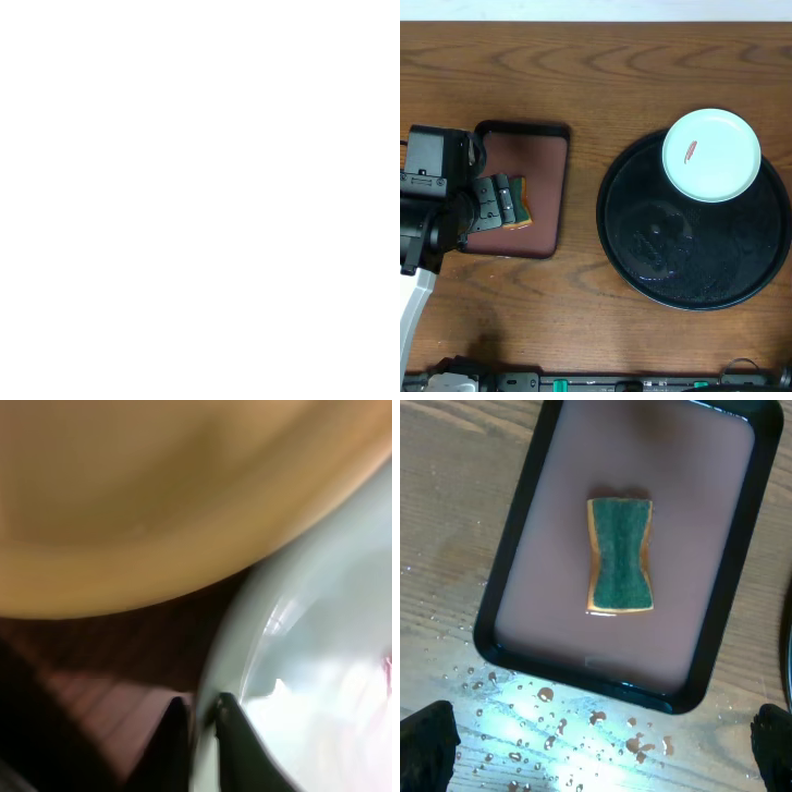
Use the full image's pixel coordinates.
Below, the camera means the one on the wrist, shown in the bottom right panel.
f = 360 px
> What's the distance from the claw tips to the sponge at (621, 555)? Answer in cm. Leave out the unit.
20.1
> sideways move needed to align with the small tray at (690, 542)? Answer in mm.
right: 75
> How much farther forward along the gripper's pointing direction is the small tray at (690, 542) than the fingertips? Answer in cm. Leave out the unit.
23.3
